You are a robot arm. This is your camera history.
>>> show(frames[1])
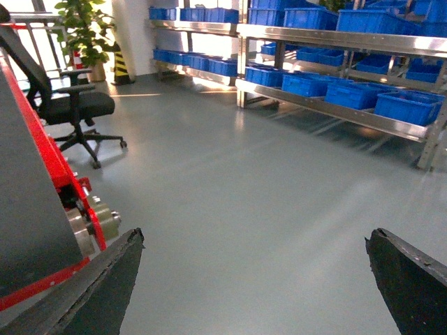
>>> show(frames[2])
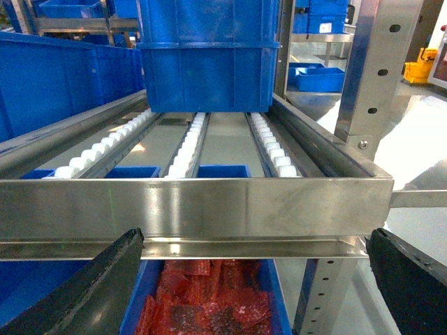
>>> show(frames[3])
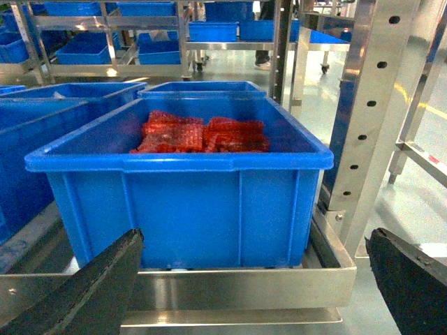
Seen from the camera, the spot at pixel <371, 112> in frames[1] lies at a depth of 2.22 m.
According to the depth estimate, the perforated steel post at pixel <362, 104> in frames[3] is 0.38 m from the camera.
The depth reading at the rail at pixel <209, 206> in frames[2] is 0.28 m.
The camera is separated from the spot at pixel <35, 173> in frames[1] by 0.56 m.
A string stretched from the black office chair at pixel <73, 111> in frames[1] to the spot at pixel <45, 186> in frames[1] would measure 1.69 m.
